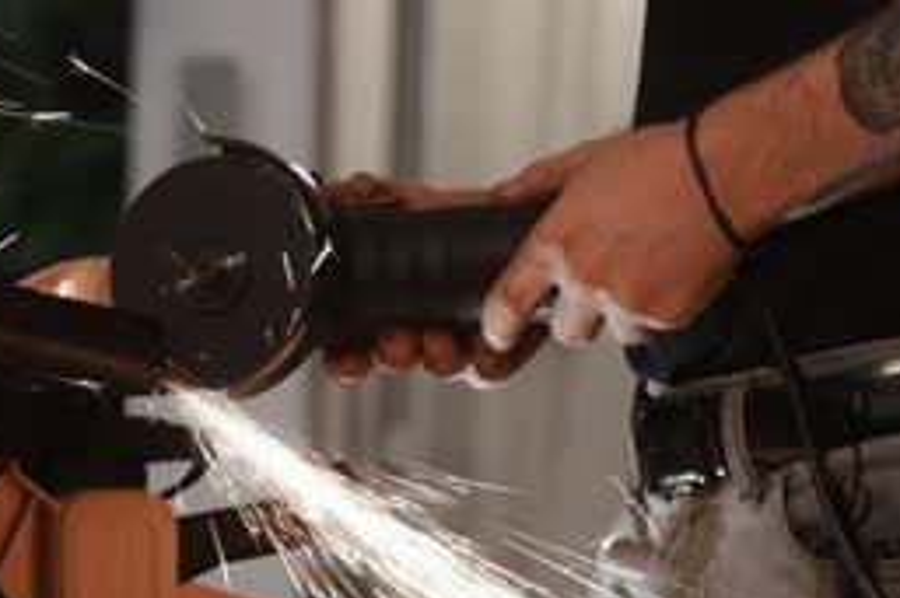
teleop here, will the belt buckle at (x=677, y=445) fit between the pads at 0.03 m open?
no
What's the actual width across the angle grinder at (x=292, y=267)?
around 0.10 m
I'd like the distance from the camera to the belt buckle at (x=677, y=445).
around 1.59 m
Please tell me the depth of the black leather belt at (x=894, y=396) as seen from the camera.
around 1.50 m
